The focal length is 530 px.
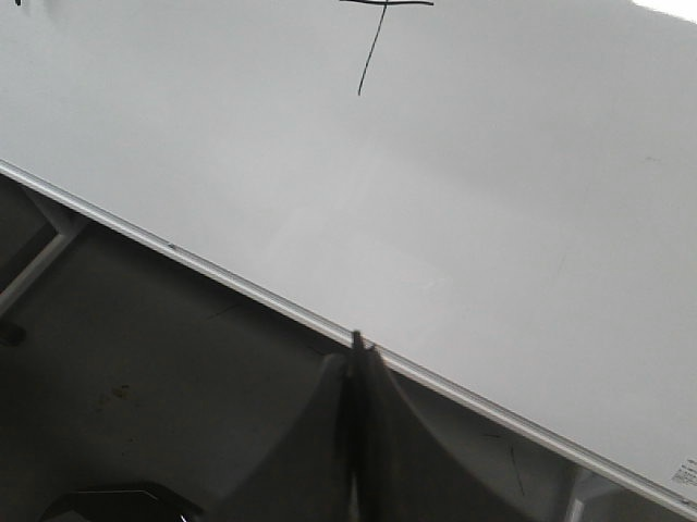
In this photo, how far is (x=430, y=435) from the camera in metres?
0.080

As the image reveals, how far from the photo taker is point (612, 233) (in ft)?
1.262

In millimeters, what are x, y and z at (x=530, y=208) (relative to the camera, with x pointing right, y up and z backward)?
(139, 30, -402)

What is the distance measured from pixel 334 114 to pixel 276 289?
18.9 cm

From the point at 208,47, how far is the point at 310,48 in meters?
0.096

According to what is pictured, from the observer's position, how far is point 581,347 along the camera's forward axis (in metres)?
0.425

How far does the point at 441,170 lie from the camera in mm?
418

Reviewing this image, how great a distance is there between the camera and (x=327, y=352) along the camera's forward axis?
4.161 feet

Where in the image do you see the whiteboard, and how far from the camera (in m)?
(490, 163), 0.401 m

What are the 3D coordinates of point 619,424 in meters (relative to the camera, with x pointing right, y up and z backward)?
(0.220, -0.142, -0.435)

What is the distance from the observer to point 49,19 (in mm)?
508

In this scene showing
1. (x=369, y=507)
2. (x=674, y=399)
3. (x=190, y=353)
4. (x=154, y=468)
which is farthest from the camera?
(x=190, y=353)

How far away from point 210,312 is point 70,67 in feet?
2.821

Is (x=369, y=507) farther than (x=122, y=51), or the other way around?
(x=122, y=51)

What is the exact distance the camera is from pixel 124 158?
54.3cm

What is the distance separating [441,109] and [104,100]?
13.03 inches

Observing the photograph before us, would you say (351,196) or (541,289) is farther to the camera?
(351,196)

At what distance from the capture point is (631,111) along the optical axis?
1.158 ft
